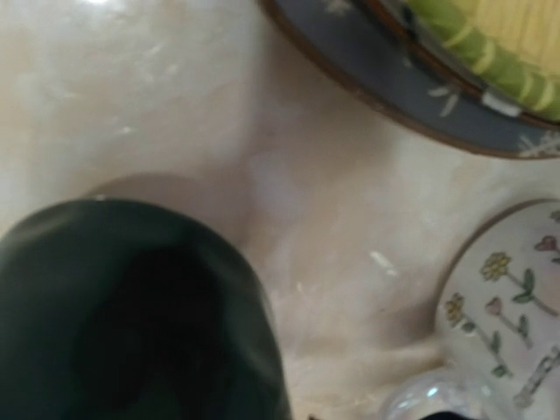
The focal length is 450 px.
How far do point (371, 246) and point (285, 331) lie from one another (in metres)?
0.045

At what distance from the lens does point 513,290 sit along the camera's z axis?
13.0cm

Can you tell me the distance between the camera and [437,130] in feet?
0.403

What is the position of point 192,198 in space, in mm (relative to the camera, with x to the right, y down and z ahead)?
(-26, -4, 141)

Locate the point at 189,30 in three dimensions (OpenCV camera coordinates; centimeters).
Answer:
(-2.5, -5.2, 12.2)

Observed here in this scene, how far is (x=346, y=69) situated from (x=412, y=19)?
0.076 ft

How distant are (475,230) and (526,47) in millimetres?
80

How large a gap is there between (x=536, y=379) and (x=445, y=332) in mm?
50

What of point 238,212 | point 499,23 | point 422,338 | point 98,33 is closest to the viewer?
point 499,23

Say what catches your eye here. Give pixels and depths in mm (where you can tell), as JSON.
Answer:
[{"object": "white orange-lined mug", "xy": [512, 297], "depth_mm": 129}, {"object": "dark mug", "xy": [132, 323]}]

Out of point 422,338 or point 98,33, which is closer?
point 98,33

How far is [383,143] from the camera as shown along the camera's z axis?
144 millimetres

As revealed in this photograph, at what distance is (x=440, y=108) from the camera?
4.77 inches

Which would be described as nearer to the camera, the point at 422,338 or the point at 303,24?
the point at 303,24

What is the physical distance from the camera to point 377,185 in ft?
0.490

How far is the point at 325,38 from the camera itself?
0.110 metres

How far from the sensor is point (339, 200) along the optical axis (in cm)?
14.9

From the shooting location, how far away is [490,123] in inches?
4.84
